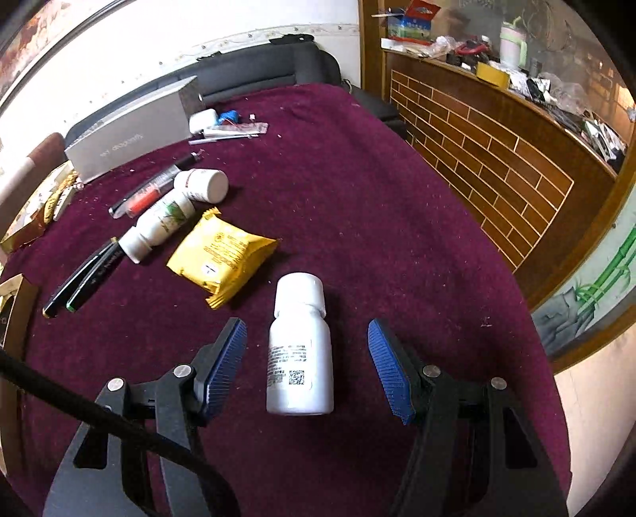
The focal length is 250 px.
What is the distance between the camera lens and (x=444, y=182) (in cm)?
22.3

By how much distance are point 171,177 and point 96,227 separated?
0.136m

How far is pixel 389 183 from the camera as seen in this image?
0.230m

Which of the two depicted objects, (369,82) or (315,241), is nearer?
(315,241)

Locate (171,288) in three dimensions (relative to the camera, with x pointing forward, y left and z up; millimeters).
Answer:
(178, 110, -22)

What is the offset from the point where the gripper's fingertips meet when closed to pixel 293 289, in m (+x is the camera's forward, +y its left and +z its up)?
(0.008, 0.008, 0.021)

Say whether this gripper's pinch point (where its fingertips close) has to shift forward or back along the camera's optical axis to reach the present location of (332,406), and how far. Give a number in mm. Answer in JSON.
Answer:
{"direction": "back", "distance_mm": 25}

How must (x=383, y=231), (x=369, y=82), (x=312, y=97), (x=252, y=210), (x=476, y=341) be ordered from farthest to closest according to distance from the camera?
(x=369, y=82) > (x=312, y=97) > (x=252, y=210) > (x=383, y=231) > (x=476, y=341)

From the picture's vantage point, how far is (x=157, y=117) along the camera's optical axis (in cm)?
30.5

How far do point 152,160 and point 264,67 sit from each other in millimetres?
1138

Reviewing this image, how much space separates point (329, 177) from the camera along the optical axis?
0.245 meters

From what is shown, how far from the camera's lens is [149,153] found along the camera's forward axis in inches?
13.72

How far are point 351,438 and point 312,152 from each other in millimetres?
287

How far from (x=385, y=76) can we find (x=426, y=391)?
1.383m

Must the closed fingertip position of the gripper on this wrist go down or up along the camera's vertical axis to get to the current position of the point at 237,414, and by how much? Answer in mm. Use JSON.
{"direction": "down", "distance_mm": 53}

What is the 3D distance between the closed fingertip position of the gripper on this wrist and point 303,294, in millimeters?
19

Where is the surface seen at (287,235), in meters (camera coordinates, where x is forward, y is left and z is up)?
(0.200, 0.015, 0.021)

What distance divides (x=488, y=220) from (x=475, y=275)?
0.691 meters

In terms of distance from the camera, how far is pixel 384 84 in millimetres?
1010

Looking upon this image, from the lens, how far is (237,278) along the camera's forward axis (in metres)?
0.158

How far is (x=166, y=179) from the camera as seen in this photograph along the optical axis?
26.0cm

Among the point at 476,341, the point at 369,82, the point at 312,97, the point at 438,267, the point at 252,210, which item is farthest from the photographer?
the point at 369,82

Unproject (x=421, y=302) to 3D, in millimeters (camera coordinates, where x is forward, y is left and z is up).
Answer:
(153, -79, -28)

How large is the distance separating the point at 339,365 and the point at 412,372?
69mm

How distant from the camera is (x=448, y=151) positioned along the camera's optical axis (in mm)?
704

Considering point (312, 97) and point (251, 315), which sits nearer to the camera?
point (251, 315)
